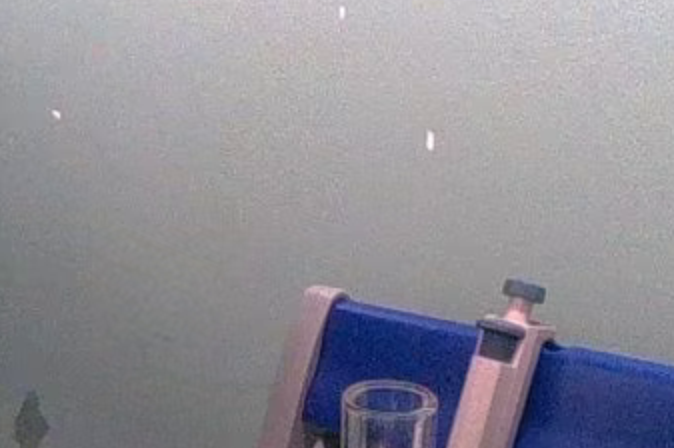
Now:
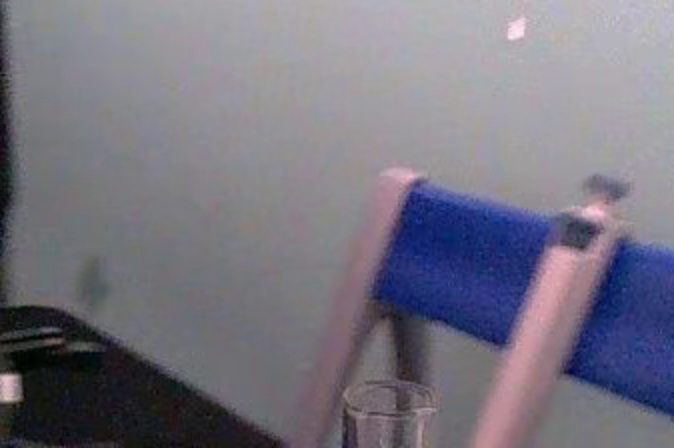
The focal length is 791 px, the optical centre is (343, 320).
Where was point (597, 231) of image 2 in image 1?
[518, 336]
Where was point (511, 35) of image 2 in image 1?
[427, 150]
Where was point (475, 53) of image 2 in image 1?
[392, 168]
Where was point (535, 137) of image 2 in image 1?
[457, 246]
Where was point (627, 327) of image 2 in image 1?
[562, 433]
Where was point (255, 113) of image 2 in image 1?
[180, 240]
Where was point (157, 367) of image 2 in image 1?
out of view
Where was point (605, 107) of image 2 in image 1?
[523, 212]
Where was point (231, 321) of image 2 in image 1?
out of view
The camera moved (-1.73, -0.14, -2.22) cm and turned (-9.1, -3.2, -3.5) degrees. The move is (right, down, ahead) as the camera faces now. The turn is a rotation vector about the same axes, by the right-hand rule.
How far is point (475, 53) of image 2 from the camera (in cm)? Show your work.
In image 1: (392, 168)
Lens distortion: small
Corrected for the turn = (392, 168) rotated by (9.1, 3.2, 3.5) degrees = (453, 36)
Disparity in x = 453 - 475 = -22 px
Pixels from centre = 453 - 343 = 110 px
Depth = (focal length × move right - pixels from centre × move ahead) / disparity = (791 × (-1.73) - 110 × (-2.22)) / (-22) = (-1368.43 - (-244.2)) / (-22) = -1124.23 / (-22) = 51.1 cm
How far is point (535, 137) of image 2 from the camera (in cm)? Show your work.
In image 1: (457, 246)
Lens distortion: small
Corrected for the turn = (457, 246) rotated by (9.1, 3.2, 3.5) degrees = (515, 124)
Disparity in x = 515 - 535 = -20 px
Pixels from centre = 515 - 343 = 172 px
Depth = (focal length × move right - pixels from centre × move ahead) / disparity = (791 × (-1.73) - 172 × (-2.22)) / (-20) = (-1368.43 - (-381.84)) / (-20) = -986.59 / (-20) = 49.3 cm
